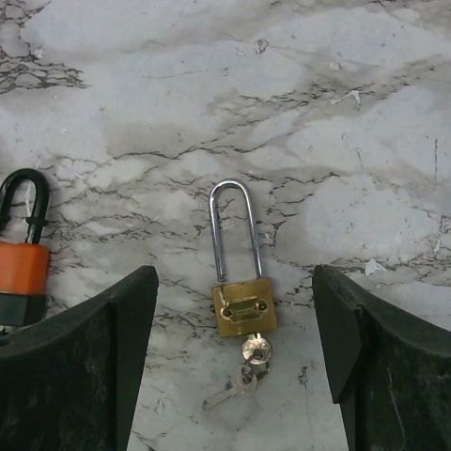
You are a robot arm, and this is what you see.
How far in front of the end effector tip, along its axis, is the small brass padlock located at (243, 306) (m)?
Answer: 0.005 metres
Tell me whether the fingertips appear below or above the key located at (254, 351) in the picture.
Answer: above
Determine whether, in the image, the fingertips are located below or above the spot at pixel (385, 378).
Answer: above
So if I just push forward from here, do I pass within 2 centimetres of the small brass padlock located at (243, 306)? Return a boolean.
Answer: false
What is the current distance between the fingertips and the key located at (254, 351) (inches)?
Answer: 2.4 inches
